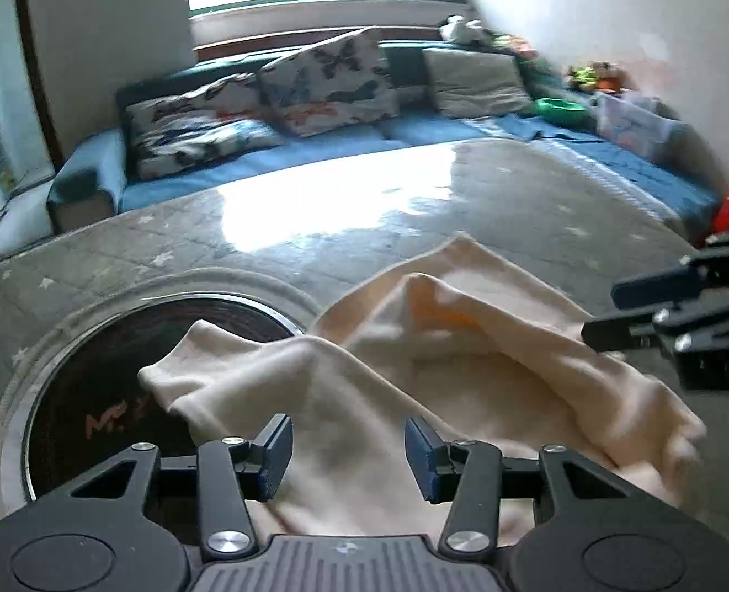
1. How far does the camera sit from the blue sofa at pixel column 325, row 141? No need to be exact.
1.61 meters
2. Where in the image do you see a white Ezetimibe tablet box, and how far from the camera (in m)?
Not found
